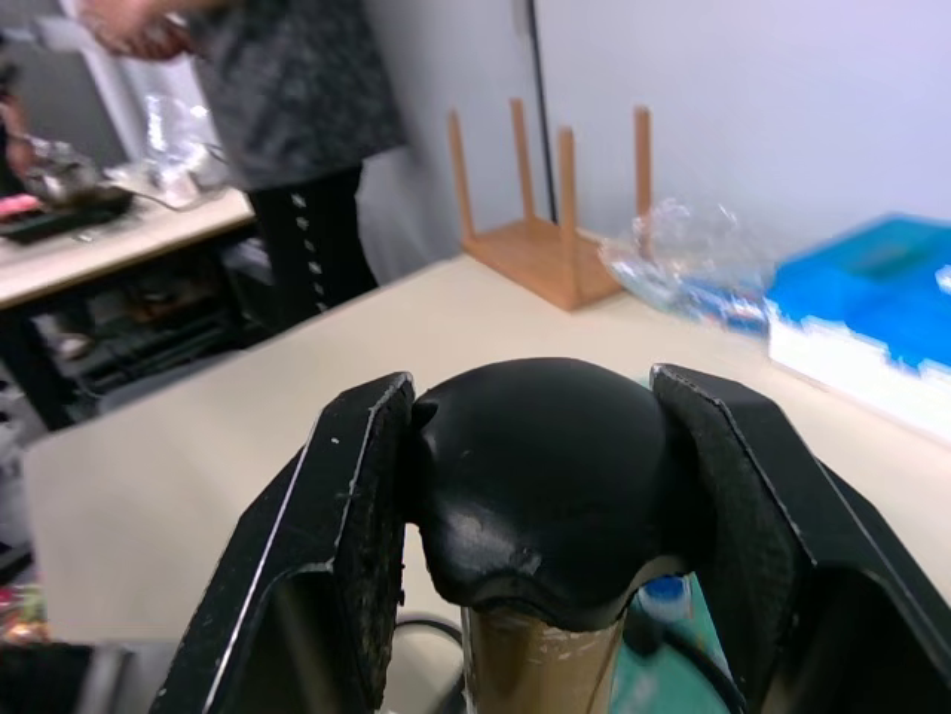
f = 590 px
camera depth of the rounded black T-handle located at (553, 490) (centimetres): 7.3
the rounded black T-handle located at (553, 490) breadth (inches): 1.6
